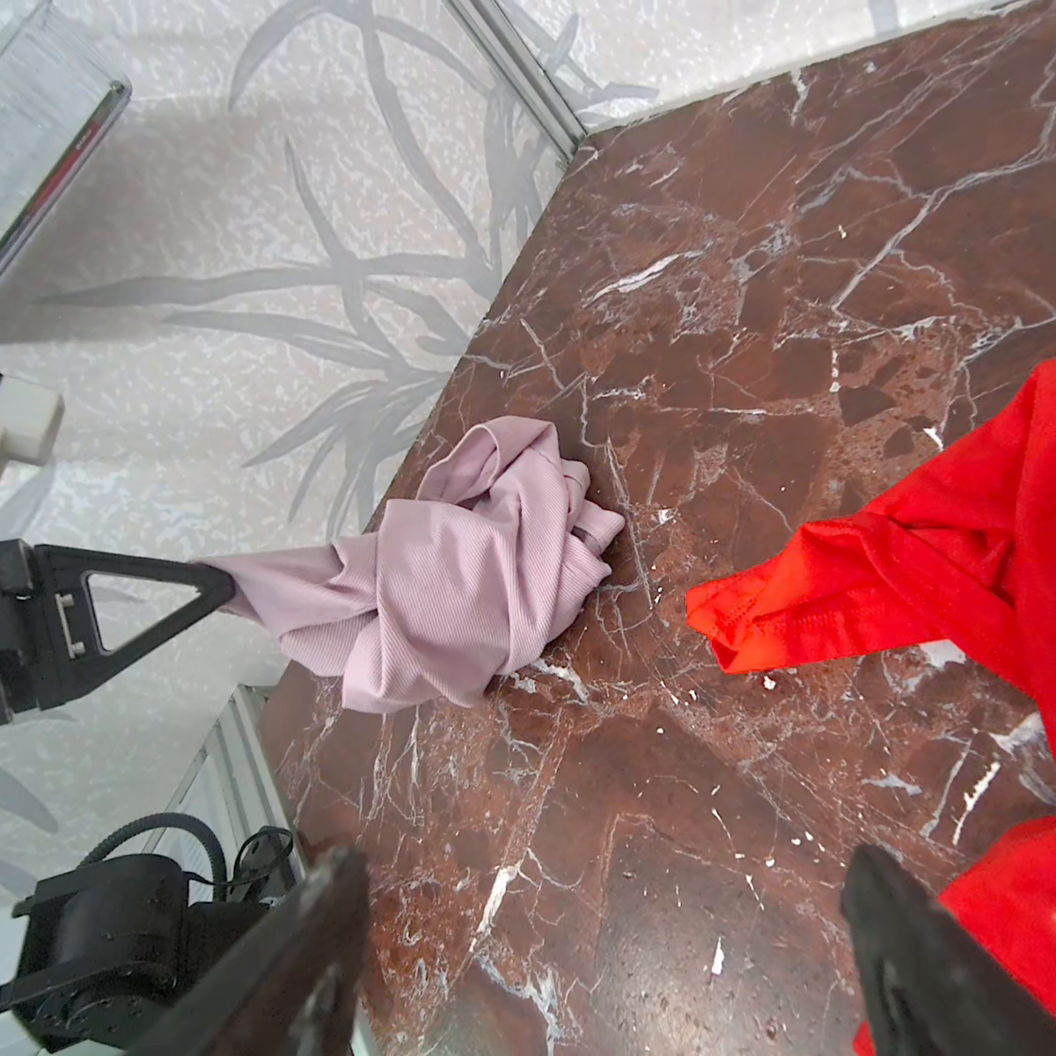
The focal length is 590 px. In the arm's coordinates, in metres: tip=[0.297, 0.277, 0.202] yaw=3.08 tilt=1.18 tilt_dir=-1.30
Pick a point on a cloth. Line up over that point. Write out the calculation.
Cloth: at (436, 603)
Where the gripper would land: (913, 917)
Error right in the image ≈ -0.201 m
Error up in the image ≈ 0.154 m
Image right, in the arm's axes = (cos(yaw), sin(yaw)) = (cos(3.08), sin(3.08)) = (-0.998, 0.062)
Image up, in the arm's axes = (-sin(yaw), cos(yaw)) = (-0.062, -0.998)
Move = error right × image right + error up × image up = -0.201 × (-0.998, 0.062) + 0.154 × (-0.062, -0.998) = (0.191, -0.166) m
Goal = tip + move = (0.297, 0.277) + (0.191, -0.166) = (0.488, 0.111) m
Distance to move = √(0.191² + (-0.166)²) = 0.253 m
Lined up to begin with (within 0.02 m)? 0.253 ≥ 0.02, so no
